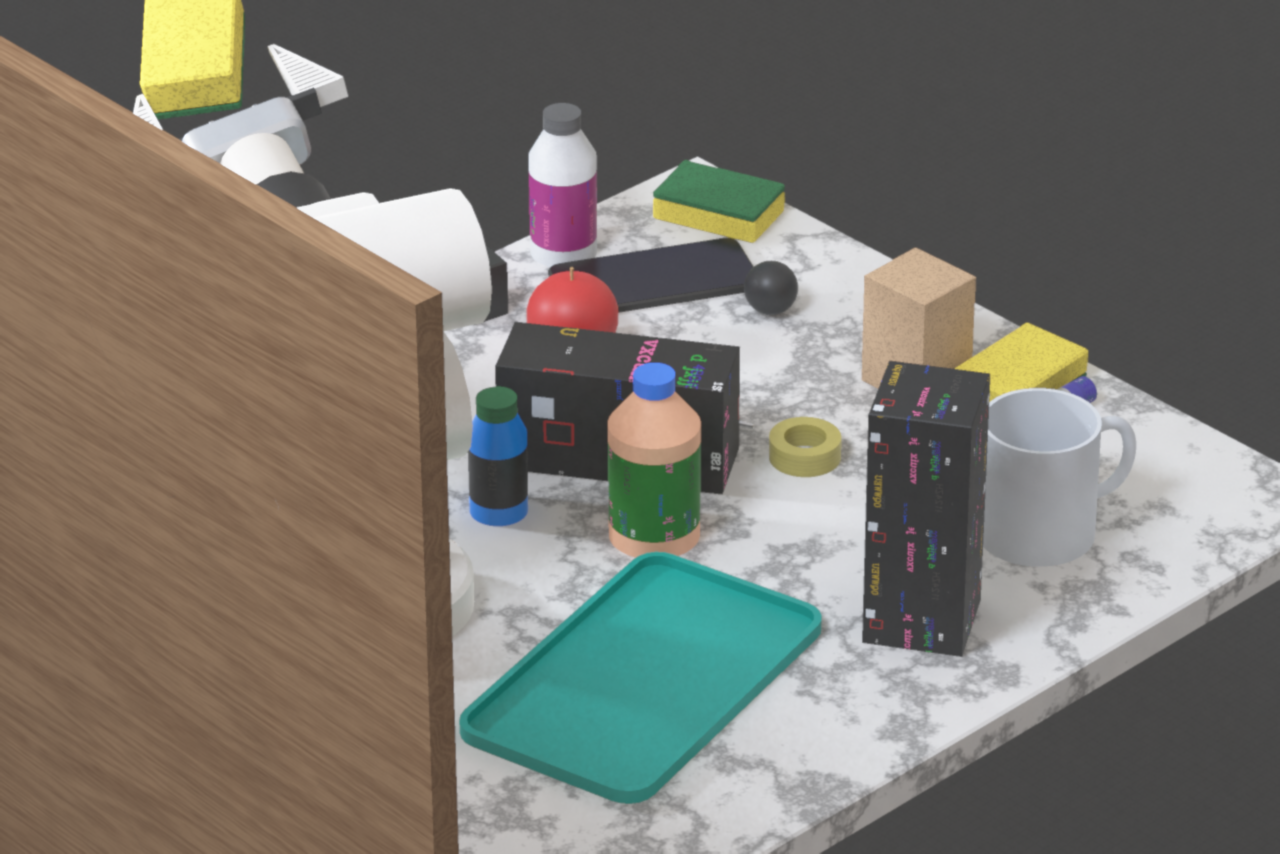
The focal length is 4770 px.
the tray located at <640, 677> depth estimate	11 feet
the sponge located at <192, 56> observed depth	12 feet
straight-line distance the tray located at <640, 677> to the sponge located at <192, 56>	2 feet
